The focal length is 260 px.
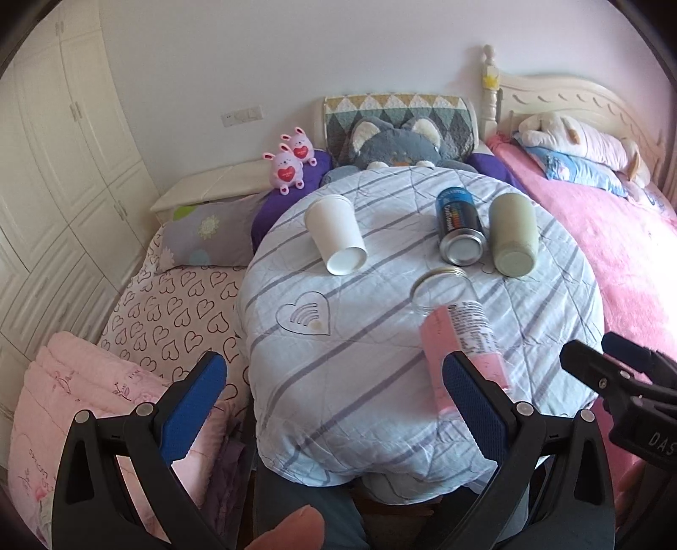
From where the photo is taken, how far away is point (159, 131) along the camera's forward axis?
1275 mm

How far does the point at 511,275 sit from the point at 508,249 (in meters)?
0.04

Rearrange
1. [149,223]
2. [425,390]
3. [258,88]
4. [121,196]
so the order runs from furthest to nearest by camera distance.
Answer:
[149,223], [121,196], [258,88], [425,390]

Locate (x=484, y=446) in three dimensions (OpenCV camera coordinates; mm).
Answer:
(52, 57, 64)

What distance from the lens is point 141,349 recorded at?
0.81 meters

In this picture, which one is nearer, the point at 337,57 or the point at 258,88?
the point at 337,57

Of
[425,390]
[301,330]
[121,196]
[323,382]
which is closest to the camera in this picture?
[425,390]

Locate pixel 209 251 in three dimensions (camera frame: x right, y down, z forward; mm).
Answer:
(-531, -119, 1039)

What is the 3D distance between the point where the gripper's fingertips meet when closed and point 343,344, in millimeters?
140

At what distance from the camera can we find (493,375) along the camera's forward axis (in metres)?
0.16

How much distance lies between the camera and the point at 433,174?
49.7 cm

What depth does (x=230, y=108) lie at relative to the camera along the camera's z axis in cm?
116.7

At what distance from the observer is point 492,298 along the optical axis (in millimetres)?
273

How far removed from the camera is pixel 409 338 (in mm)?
259

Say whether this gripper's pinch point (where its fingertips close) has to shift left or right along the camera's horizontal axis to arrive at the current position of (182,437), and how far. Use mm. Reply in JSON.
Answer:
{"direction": "left", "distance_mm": 50}

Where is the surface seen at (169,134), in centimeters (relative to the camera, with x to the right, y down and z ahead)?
(-108.9, -96.2, 129.6)

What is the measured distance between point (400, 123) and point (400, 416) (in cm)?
108.8

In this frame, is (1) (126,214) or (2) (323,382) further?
(1) (126,214)

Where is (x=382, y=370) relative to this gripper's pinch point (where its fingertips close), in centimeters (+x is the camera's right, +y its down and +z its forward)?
(4.9, 5.5, 10.9)

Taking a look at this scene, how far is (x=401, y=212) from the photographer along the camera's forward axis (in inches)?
16.32

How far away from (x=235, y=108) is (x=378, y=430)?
157.0 cm

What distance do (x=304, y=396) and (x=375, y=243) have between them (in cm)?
22.9

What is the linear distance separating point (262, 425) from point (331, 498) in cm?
18.6

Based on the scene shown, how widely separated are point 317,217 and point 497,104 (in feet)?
4.14

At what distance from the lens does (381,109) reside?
3.098 ft

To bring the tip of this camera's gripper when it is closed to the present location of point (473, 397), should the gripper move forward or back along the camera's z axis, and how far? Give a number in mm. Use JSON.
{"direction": "back", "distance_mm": 53}

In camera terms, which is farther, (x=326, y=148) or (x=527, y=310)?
(x=326, y=148)
